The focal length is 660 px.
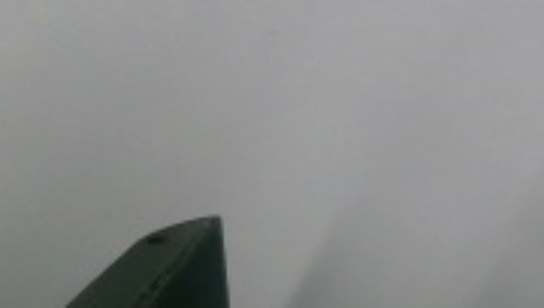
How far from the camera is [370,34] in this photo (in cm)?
15.3

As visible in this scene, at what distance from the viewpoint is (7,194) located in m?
0.148

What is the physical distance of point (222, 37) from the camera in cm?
15.7

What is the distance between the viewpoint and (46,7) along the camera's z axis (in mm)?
166

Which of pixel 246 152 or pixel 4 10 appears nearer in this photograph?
pixel 246 152

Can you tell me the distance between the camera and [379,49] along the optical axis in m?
0.151

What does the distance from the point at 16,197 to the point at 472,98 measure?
99 mm

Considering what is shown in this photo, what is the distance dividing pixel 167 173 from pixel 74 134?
0.074 feet

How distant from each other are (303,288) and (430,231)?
28 millimetres

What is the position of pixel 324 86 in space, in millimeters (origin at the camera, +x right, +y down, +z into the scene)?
(12, -15, 149)

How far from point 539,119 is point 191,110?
7.6 cm

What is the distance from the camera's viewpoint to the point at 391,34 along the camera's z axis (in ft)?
0.498

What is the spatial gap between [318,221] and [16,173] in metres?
0.064

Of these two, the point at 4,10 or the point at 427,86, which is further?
the point at 4,10

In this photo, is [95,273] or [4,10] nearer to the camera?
[95,273]

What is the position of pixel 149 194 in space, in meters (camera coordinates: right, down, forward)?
(-0.024, 0.009, 0.143)

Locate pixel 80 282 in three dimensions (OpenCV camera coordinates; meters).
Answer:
(-0.037, 0.026, 0.138)

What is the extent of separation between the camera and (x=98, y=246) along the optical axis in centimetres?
14.0

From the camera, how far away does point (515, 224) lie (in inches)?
5.10

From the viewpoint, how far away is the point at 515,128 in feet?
0.454

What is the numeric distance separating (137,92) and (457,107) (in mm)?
70
